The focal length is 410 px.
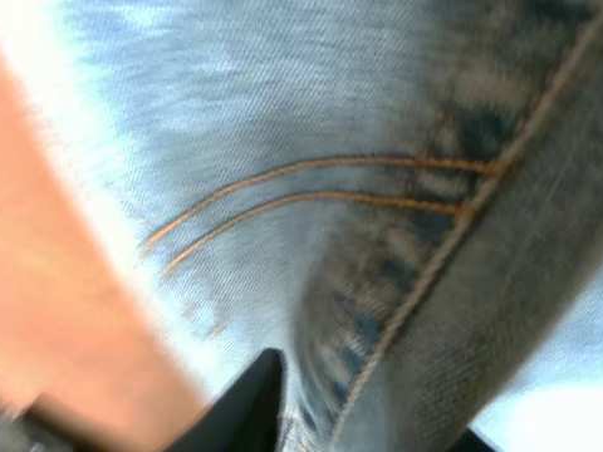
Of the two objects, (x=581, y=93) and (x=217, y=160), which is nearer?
(x=581, y=93)

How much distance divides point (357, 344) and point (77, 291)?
170mm

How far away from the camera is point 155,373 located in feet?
0.818

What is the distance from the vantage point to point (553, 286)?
0.111 m

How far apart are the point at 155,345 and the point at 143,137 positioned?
129 millimetres

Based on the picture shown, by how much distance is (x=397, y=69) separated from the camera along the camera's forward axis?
104 mm

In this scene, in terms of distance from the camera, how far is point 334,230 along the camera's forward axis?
13.6 centimetres

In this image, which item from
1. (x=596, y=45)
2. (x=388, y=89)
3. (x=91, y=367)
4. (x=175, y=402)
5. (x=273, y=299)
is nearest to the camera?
(x=596, y=45)

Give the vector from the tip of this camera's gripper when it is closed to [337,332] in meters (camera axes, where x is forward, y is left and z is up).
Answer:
(0.050, -0.006, -0.004)

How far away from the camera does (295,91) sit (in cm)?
11.7

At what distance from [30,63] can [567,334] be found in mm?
204

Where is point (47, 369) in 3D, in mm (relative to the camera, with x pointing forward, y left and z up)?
(316, 188, -107)

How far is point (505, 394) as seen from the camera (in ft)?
0.466

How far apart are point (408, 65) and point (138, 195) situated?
0.116 meters

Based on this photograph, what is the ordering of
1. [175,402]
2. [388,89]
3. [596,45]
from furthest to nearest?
1. [175,402]
2. [388,89]
3. [596,45]

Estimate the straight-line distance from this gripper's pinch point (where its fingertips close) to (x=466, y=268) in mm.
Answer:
51

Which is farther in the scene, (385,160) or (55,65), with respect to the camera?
(55,65)

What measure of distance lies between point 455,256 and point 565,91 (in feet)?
0.170

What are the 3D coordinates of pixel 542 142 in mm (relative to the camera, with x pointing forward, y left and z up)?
(97, -60, 21)

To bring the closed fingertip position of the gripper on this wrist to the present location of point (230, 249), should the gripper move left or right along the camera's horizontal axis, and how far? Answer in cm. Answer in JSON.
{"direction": "left", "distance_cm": 3.4}

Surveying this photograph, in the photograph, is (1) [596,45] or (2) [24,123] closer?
(1) [596,45]

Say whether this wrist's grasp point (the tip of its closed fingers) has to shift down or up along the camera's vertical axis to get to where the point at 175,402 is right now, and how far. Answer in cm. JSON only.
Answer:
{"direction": "down", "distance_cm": 7.6}

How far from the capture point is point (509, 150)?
101 millimetres

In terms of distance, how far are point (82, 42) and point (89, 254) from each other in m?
0.105

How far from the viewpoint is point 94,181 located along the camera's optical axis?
174mm

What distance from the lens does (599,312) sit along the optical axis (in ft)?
0.365

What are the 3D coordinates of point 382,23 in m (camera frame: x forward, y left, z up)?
(0.099, -0.020, 0.050)
